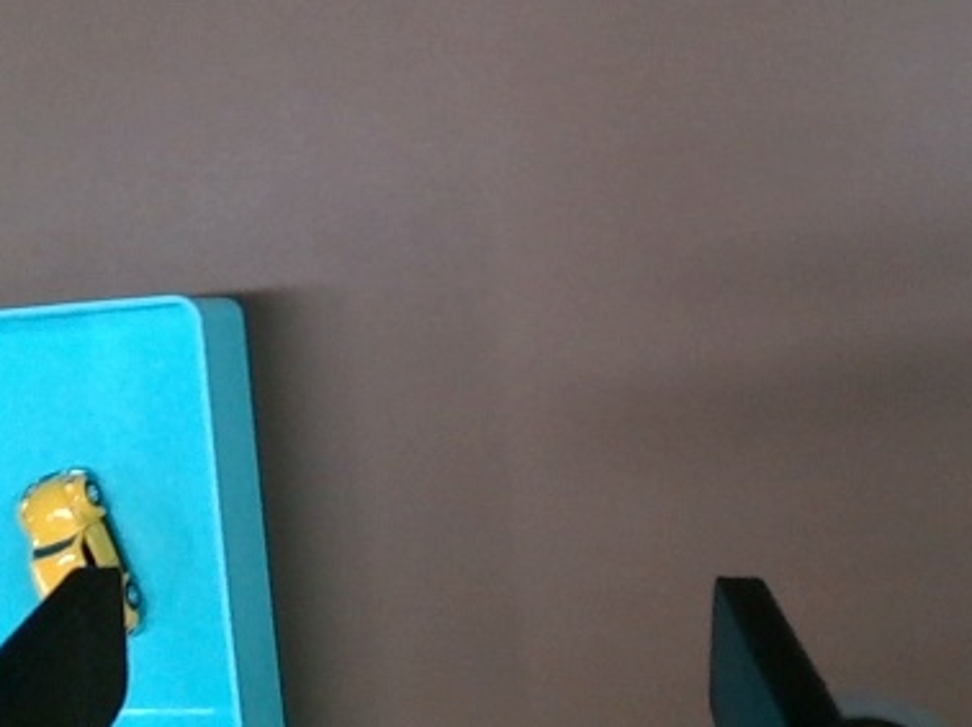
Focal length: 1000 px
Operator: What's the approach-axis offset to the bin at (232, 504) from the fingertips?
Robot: roughly 0.382 m
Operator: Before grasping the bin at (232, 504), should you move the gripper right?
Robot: no
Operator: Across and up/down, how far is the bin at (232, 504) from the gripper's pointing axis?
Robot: 0.130 m to the left and 0.110 m down
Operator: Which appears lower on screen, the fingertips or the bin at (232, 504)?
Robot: the fingertips
